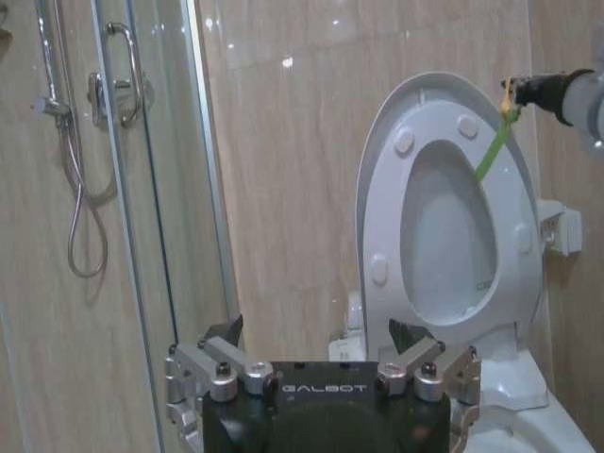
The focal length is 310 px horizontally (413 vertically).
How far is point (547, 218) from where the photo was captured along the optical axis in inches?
35.94

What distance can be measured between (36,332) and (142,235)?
81.0cm

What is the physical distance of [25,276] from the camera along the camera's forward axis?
3.786 ft

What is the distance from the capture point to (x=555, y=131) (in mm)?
941

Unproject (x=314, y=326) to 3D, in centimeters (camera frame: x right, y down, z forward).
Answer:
(4.5, 25.7, 108.8)

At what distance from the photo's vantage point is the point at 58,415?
115.2 cm

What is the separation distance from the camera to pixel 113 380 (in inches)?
44.58

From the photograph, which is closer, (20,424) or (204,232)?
(204,232)

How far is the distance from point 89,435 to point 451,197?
1.389 m

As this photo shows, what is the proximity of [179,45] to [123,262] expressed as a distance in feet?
1.993

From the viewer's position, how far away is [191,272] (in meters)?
0.916

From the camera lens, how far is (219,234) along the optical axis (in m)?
1.076

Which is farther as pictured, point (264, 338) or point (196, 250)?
point (264, 338)

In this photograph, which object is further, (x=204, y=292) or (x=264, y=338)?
(x=264, y=338)

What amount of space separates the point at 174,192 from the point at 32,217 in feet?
2.278

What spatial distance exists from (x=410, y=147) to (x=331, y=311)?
1.834 feet

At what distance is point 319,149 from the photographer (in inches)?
41.80

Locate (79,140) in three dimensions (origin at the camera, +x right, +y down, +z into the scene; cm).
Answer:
(-81.2, -24.6, 111.6)

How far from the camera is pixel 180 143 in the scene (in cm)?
96.3

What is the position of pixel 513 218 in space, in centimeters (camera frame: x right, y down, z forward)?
(47.4, -1.9, 67.4)

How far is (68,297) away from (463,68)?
1540mm
